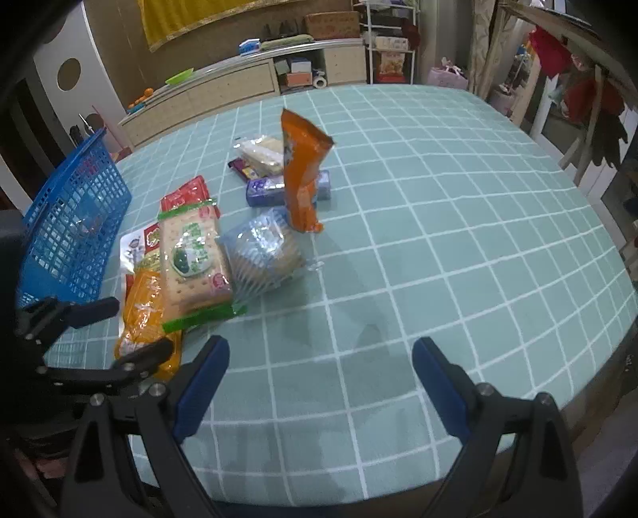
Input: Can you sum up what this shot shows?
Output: A two-jawed gripper hovers over a table with a pale green checked cloth, with a cluster of packaged items and a blue plastic basket on the left side.
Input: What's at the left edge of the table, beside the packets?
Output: A blue plastic basket
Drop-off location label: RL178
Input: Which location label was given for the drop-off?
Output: The drop-off label is RL178.
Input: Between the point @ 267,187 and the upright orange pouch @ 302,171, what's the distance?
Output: 7.9 centimetres
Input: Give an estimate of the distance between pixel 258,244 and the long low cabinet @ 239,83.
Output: 144.0 centimetres
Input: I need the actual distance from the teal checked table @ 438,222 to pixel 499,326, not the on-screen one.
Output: 10.1 centimetres
